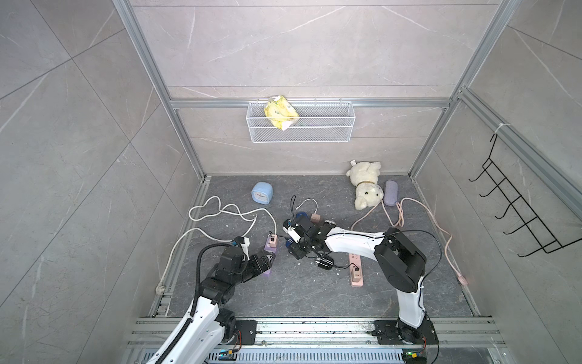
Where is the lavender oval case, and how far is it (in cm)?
(390, 196), 109.6 cm
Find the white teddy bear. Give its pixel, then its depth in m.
(369, 192), 1.048 m
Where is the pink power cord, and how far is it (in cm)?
(462, 279), 89.2 cm
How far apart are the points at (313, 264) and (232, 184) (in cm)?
61.0
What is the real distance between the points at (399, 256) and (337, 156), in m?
0.721
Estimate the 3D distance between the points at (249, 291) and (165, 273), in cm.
39.2
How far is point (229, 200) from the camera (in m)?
1.128
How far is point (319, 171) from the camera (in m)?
1.262
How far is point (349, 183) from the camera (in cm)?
118.4
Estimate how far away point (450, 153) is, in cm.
98.5
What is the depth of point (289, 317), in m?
0.787
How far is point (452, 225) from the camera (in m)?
0.988
